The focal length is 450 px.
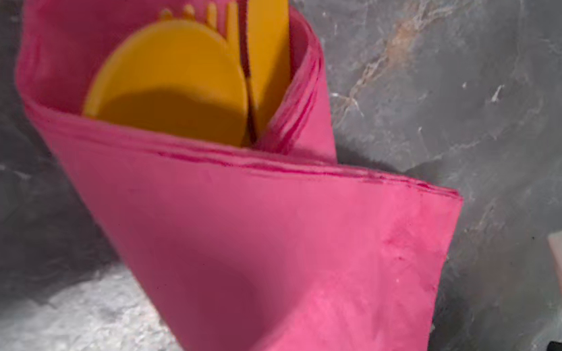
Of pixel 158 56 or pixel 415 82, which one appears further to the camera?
pixel 415 82

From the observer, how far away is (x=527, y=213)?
0.656ft

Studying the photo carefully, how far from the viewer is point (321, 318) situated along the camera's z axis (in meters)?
0.14

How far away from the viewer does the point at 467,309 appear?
7.66 inches

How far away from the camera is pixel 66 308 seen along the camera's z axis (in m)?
0.12

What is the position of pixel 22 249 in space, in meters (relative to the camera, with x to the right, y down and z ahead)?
(-0.058, 0.015, 0.111)

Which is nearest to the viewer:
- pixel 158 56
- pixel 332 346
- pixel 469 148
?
pixel 158 56

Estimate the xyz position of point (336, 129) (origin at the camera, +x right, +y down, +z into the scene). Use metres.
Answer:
(0.019, -0.014, 0.142)

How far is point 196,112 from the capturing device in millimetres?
106

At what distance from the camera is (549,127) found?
19.3 cm

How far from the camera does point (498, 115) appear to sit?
17.6 centimetres

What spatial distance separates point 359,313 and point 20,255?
9.7 centimetres

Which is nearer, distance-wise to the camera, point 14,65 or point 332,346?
point 14,65

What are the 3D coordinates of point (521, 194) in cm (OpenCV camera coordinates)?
(11.0, 0.8, 19.5)

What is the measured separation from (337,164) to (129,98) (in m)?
0.07

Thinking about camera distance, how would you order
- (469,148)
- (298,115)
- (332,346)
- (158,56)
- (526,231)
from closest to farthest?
(158,56) → (298,115) → (332,346) → (469,148) → (526,231)

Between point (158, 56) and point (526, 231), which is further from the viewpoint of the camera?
point (526, 231)

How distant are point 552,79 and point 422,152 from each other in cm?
8.0

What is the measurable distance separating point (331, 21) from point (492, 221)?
114 mm

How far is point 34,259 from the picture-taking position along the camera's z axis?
0.370 ft

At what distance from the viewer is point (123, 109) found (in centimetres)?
9.6

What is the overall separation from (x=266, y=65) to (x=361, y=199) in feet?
0.16

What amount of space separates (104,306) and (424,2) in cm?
12.9
